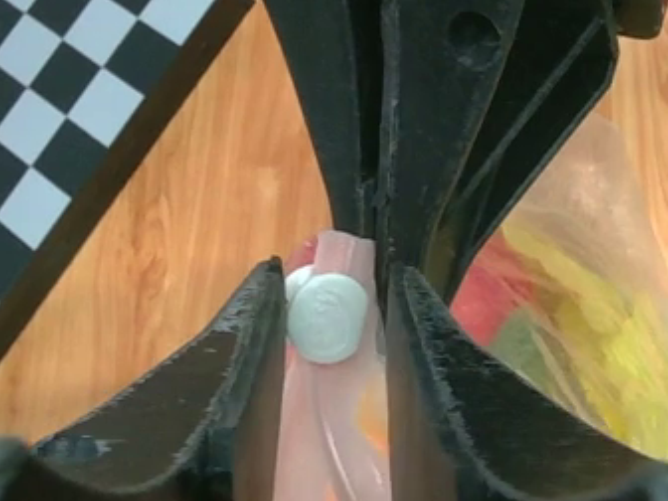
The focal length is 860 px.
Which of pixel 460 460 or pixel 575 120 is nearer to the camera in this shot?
pixel 460 460

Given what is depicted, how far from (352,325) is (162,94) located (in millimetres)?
376

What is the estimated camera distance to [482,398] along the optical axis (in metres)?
0.090

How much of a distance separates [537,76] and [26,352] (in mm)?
439

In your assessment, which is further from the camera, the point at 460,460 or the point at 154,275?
the point at 154,275

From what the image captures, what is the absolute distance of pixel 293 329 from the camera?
0.469ft

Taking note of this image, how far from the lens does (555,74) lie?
15.4 centimetres

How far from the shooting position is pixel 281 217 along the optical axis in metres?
0.490

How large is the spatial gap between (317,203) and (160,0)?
15.1 cm

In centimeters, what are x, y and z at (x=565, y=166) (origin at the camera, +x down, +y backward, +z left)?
(-4.5, -44.8, -12.2)

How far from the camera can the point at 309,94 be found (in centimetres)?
14.3

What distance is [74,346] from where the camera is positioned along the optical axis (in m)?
0.513

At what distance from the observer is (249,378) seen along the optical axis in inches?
3.79

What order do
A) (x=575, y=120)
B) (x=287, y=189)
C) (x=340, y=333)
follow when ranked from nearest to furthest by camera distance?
(x=340, y=333)
(x=575, y=120)
(x=287, y=189)

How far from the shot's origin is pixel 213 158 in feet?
1.669

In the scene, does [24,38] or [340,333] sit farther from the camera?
[24,38]

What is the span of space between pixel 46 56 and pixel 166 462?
48.5 cm

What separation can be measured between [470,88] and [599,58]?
2.11 inches

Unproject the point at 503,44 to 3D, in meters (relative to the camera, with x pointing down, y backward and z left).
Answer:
(-0.029, -0.118, -0.024)

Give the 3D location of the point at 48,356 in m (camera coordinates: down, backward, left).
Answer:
(0.062, -0.517, 0.169)

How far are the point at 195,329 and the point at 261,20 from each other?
18.8 centimetres

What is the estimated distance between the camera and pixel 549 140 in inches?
6.87

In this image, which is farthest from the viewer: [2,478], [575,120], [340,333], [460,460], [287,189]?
[287,189]
